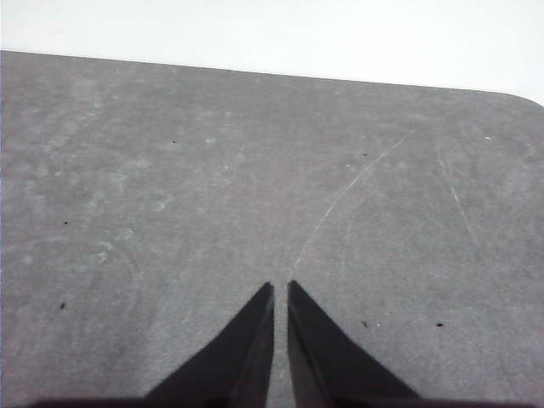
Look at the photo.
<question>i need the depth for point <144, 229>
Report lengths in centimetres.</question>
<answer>Approx. 31.4 centimetres.</answer>
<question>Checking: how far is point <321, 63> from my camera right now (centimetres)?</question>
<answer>Approx. 65.8 centimetres.</answer>
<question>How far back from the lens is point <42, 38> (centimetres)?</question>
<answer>Approx. 63.2 centimetres.</answer>
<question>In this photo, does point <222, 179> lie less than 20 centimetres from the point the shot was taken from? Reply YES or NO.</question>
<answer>NO.</answer>
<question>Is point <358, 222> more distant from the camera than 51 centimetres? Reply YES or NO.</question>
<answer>NO.</answer>
